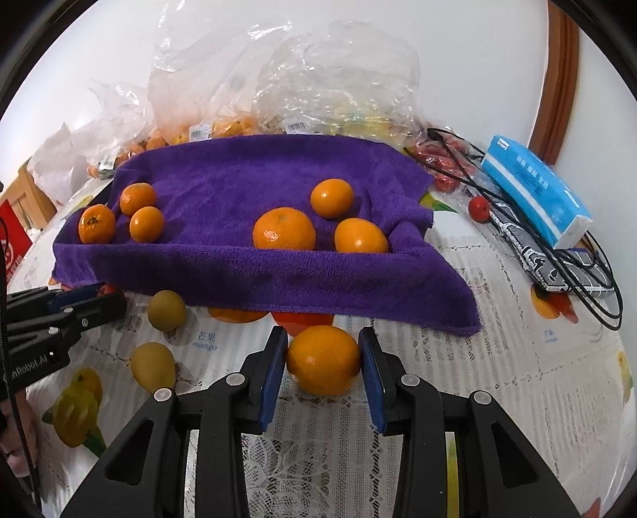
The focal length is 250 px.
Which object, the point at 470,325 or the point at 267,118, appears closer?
the point at 470,325

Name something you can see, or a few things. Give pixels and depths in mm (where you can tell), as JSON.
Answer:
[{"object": "orange", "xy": [323, 360], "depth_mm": 97}, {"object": "blue tissue pack", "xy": [534, 191]}, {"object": "tablecloth", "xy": [498, 359], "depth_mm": 121}, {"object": "small red fruit", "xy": [479, 208], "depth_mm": 213}]

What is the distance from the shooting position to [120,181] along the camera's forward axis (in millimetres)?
215

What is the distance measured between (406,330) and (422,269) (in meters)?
0.040

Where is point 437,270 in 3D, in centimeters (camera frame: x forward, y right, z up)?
(12.2, 6.1, 0.0)

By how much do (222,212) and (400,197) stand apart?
15.0 cm

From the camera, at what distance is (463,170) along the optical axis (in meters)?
0.236

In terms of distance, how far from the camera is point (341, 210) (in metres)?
0.186

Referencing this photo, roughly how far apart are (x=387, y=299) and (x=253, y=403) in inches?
3.55

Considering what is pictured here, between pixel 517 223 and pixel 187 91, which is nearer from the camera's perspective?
pixel 517 223

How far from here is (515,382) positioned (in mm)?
108

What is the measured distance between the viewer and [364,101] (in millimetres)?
225

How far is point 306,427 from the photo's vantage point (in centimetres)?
10.1

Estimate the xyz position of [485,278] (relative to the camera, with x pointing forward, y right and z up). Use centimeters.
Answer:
(16.5, 13.0, -0.5)

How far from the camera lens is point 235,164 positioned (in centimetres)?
26.7

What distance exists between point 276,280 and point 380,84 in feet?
0.757

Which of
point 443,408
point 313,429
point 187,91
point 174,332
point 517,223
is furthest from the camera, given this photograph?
point 187,91

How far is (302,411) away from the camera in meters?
0.106
